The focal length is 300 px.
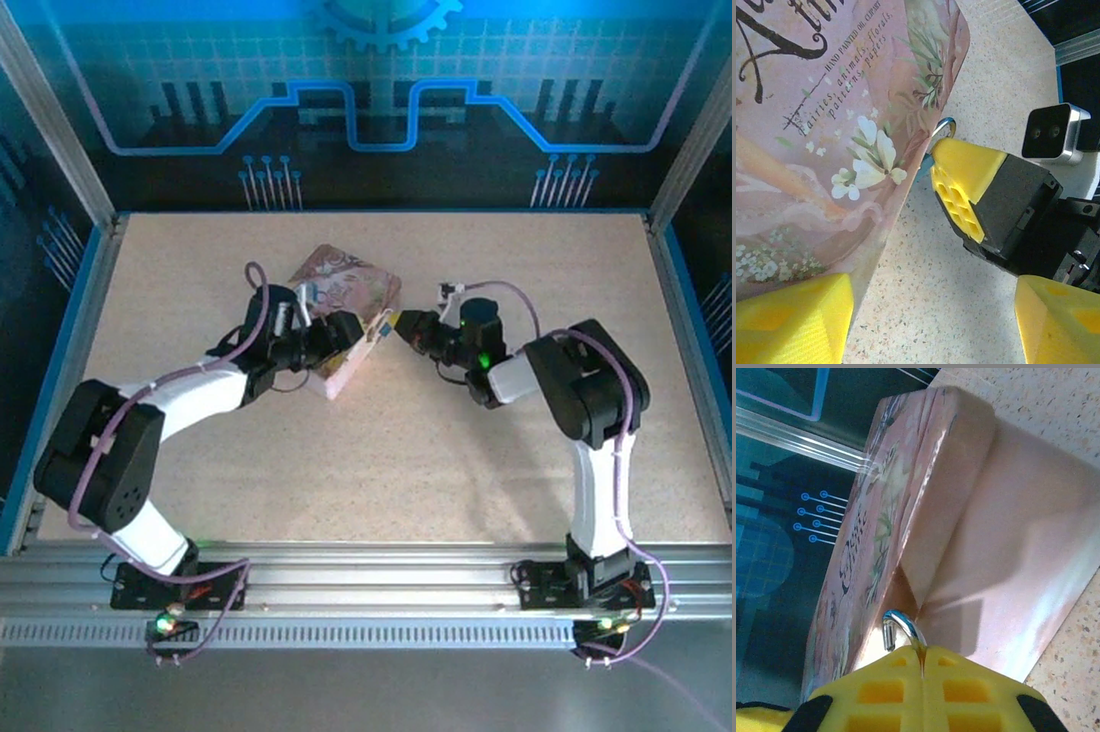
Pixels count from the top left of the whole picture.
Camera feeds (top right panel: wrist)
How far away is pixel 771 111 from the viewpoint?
0.292ft

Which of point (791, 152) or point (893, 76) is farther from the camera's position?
point (893, 76)

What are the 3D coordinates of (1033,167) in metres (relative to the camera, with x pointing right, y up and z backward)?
(0.068, 0.009, -0.171)

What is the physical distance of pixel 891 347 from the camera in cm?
22.7

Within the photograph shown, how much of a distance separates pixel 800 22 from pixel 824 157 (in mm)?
45

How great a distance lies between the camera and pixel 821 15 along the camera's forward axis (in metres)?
0.104

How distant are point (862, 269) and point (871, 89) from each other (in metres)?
0.071

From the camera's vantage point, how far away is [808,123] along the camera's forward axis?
98 mm

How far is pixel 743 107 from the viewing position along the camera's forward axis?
0.273 feet

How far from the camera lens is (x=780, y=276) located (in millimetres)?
86

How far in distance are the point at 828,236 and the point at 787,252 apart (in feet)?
0.046

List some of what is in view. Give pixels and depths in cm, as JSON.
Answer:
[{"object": "pink tin", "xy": [799, 151], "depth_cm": 9.5}]

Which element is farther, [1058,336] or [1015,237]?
[1015,237]

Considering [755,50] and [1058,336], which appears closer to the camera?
[1058,336]

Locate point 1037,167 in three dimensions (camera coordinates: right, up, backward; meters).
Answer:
(0.071, 0.008, -0.173)

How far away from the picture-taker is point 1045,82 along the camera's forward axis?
1.894 ft

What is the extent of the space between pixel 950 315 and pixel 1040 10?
0.589m

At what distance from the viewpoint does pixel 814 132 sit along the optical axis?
10.0 centimetres
